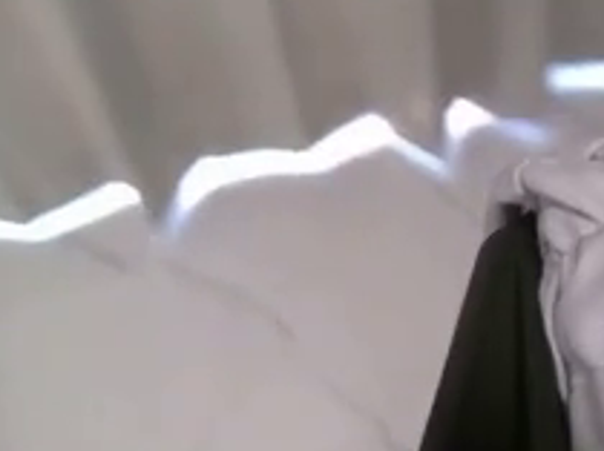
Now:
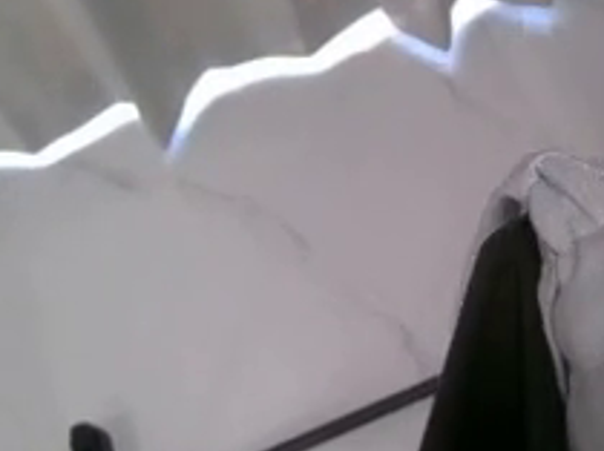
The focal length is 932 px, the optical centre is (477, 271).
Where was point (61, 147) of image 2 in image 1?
[56, 222]
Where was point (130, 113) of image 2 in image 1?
[130, 195]
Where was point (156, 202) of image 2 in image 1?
[146, 282]
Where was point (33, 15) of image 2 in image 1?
[46, 94]
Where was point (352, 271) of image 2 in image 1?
[335, 363]
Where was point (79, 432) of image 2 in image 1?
out of view
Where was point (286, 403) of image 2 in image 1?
out of view
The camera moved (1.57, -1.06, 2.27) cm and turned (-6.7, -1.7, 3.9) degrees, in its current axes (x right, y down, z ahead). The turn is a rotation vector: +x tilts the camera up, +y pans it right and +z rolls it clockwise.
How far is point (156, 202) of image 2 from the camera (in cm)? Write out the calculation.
Same point in image 1: (146, 282)
Lens distortion: small
With the camera's turn undone = (146, 282) rotated by (6.7, 1.7, -3.9) degrees = (173, 195)
Parallax in x = 173 − 156 = 17 px
Pixels from centre = 173 − 477 = -304 px
Depth = (focal length × move right − pixels from centre × move ahead) ÷ parallax = (932 × 1.57 − (-304) × 2.27) ÷ 17 = (1463.24 − (-690.08)) ÷ 17 = 2153.32 ÷ 17 = 126.7 cm
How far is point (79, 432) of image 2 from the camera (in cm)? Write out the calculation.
Same point in image 1: out of view, so can't triangulate
Depth by eye ≈ 105.6 cm
